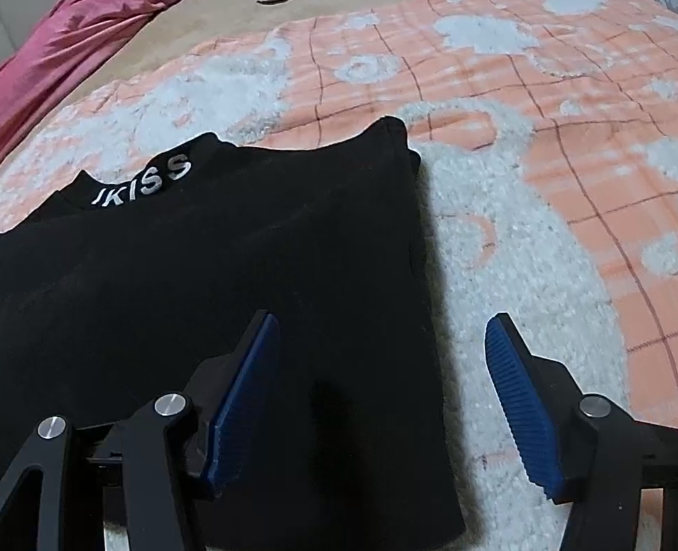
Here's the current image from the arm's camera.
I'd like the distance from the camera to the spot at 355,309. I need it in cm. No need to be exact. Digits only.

17

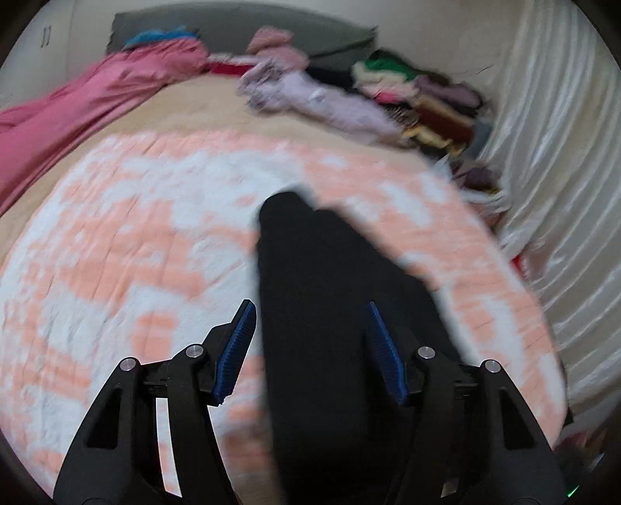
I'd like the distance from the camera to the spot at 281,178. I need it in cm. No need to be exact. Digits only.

38

